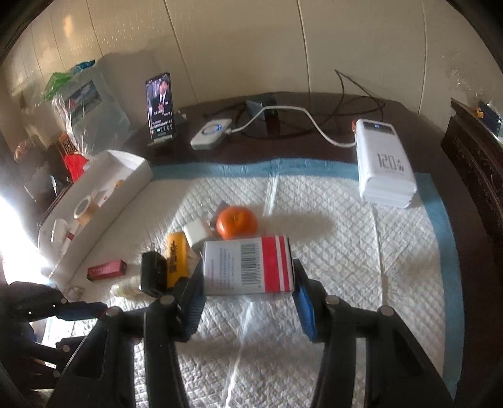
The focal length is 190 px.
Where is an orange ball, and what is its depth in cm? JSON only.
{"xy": [236, 221], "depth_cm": 18.3}
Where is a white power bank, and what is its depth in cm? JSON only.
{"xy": [386, 177], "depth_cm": 16.6}
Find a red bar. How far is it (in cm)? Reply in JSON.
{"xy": [271, 272], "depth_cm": 9.4}
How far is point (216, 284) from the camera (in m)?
0.094
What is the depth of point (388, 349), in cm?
4.3
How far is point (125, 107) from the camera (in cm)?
64.8
